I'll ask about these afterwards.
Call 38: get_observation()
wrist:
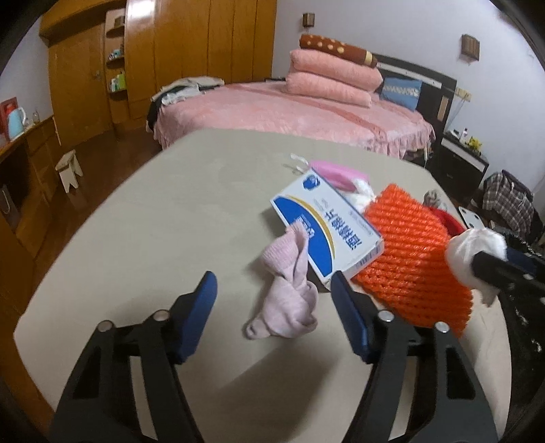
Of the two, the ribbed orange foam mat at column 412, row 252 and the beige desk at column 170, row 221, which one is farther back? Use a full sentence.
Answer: Seen from the camera, of the ribbed orange foam mat at column 412, row 252 and the beige desk at column 170, row 221 the further one is the beige desk.
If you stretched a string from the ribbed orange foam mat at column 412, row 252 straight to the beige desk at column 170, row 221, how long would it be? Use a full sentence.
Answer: The ribbed orange foam mat at column 412, row 252 and the beige desk at column 170, row 221 sit about 24.6 cm from each other.
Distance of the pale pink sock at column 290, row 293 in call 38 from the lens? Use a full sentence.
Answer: Relative to the camera, the pale pink sock at column 290, row 293 in call 38 sits at a depth of 13.1 cm.
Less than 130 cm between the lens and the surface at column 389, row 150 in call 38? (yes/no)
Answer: Yes.
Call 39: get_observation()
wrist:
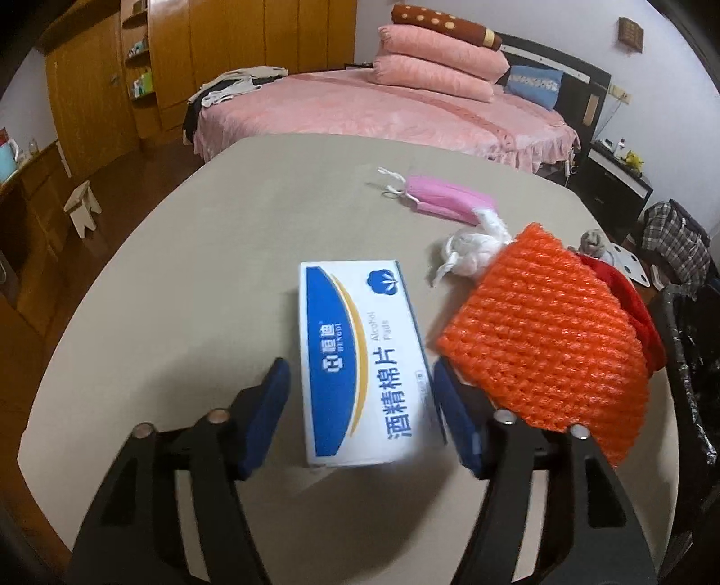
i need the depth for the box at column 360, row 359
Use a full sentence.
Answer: In this image, the depth of the box at column 360, row 359 is roughly 11.7 cm.
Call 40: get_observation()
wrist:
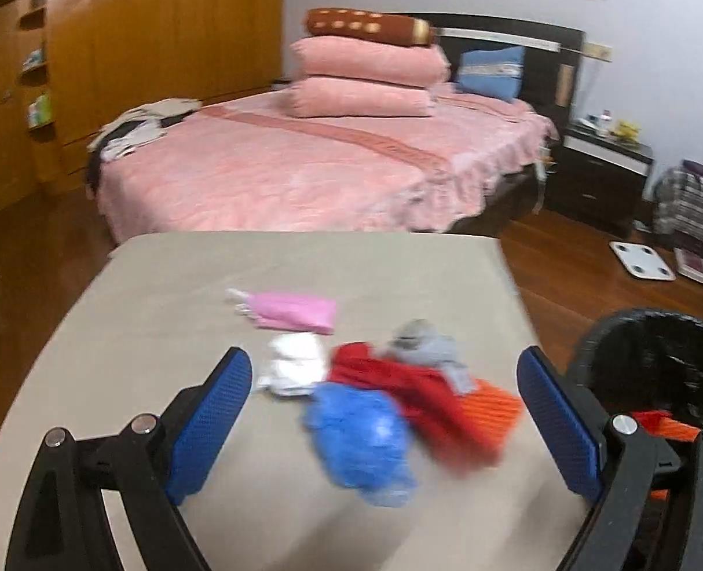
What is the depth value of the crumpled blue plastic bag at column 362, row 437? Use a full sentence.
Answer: The crumpled blue plastic bag at column 362, row 437 appears at a camera distance of 23.1 cm.
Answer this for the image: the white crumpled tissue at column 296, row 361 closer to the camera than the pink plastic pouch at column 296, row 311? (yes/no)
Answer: Yes.
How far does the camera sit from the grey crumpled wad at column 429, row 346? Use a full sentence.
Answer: In camera coordinates, the grey crumpled wad at column 429, row 346 has a depth of 27.8 cm.
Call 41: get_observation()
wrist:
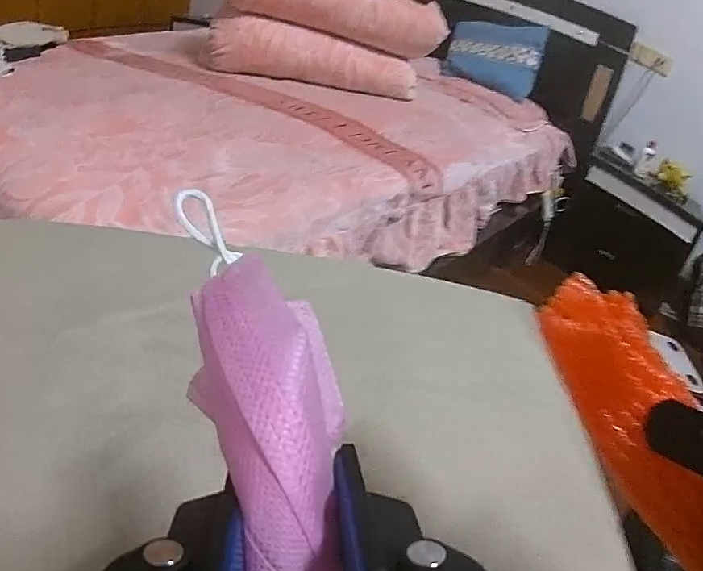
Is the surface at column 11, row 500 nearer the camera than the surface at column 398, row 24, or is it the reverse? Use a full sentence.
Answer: Of the surface at column 11, row 500 and the surface at column 398, row 24, the camera is closer to the surface at column 11, row 500.
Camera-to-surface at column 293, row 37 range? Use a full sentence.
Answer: From the look of it, the surface at column 293, row 37 is 122.8 cm from the camera.
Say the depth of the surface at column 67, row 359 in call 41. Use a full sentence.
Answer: From the lens, the surface at column 67, row 359 in call 41 is about 27.8 cm away.
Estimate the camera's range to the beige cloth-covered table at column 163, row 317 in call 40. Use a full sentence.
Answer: The beige cloth-covered table at column 163, row 317 in call 40 sits 37.5 cm from the camera.
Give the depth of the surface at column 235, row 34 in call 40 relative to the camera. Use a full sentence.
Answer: From where the picture was taken, the surface at column 235, row 34 in call 40 is about 261.8 cm away.
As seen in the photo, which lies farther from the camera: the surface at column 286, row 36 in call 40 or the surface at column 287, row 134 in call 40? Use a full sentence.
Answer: Comparing how far the surface at column 286, row 36 in call 40 and the surface at column 287, row 134 in call 40 are from the camera, the farther is the surface at column 286, row 36 in call 40.
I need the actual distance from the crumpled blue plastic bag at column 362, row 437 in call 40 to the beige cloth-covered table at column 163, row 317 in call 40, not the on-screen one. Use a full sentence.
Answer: The crumpled blue plastic bag at column 362, row 437 in call 40 and the beige cloth-covered table at column 163, row 317 in call 40 are 27.6 cm apart.
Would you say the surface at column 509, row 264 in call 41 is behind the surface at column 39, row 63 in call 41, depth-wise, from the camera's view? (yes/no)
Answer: Yes.
